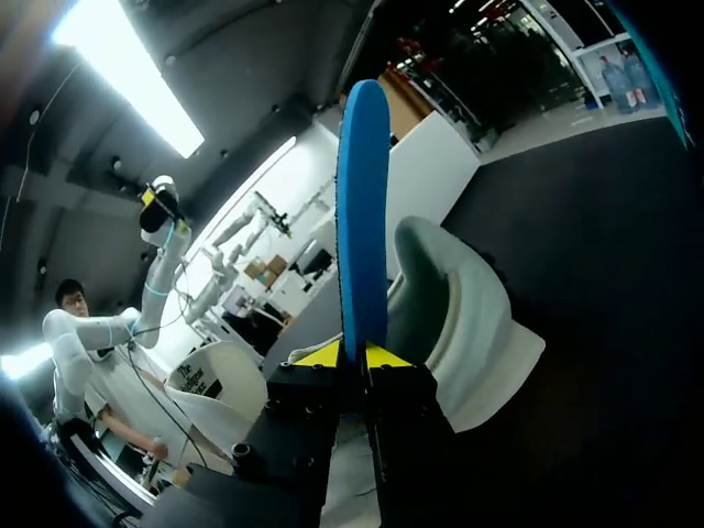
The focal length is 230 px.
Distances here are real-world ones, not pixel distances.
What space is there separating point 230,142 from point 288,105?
1691mm

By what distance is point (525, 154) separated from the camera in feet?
0.92

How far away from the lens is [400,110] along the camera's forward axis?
9.101ft

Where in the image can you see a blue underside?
(363, 209)

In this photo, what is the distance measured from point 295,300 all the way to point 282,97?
4169mm

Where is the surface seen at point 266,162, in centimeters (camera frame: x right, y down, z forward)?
(-181.2, -202.3, 431.8)

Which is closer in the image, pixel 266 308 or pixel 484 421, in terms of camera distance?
pixel 484 421

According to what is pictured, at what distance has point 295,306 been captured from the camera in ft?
12.12

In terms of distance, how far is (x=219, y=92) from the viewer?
7.768 ft

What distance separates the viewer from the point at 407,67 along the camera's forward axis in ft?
7.60

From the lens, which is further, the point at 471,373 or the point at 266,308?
the point at 266,308

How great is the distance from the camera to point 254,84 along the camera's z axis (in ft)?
9.31

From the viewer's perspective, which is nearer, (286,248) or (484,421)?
(484,421)

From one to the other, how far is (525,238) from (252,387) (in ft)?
0.87

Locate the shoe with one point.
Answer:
(462, 318)

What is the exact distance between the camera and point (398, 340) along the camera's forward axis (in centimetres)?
15.7

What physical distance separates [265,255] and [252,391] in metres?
4.63

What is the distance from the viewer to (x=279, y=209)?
465.0cm

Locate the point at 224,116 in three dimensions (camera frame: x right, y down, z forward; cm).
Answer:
(-220.5, -245.4, 298.1)
